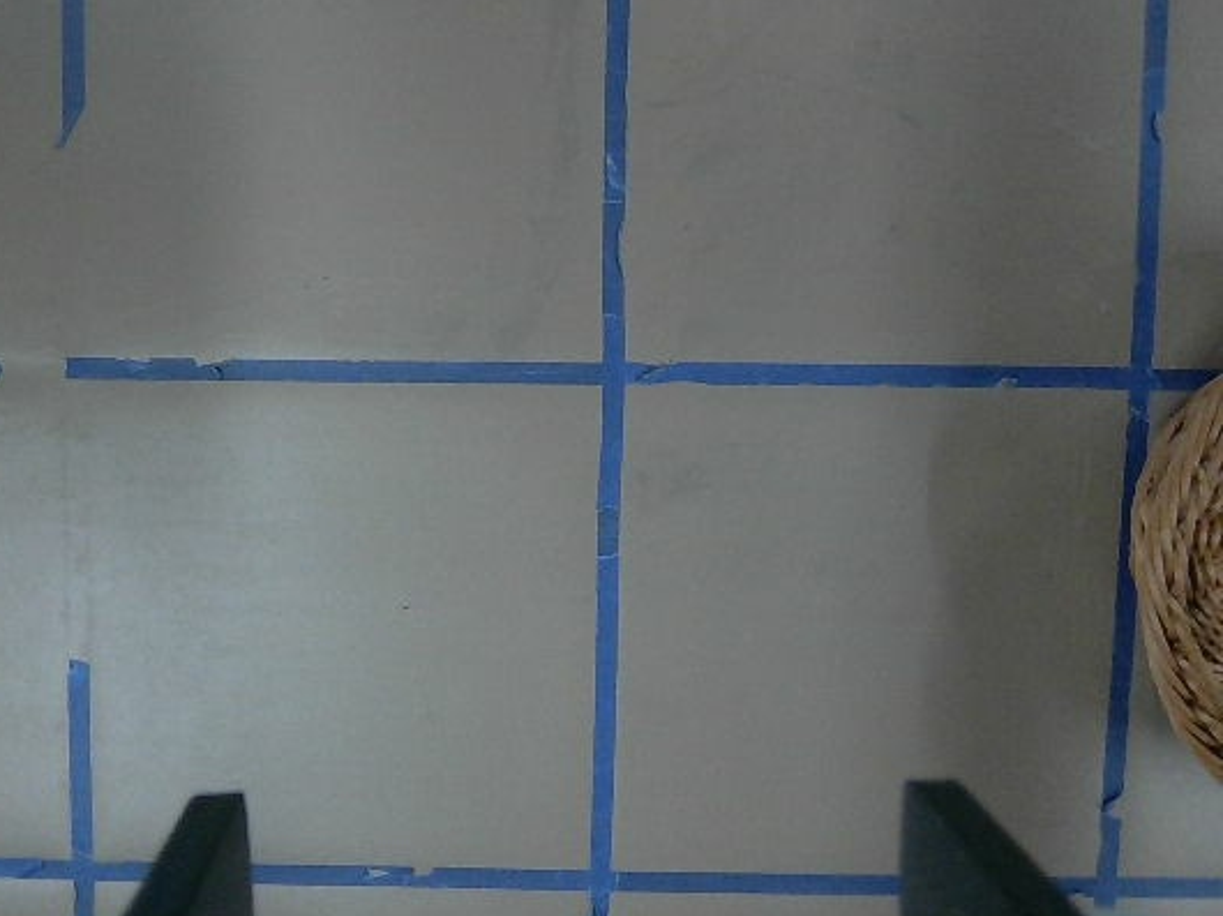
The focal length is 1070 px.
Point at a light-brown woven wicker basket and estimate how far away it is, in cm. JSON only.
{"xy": [1180, 492], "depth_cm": 41.2}
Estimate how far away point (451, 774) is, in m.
0.502
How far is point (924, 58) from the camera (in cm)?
47.3
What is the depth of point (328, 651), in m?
0.499
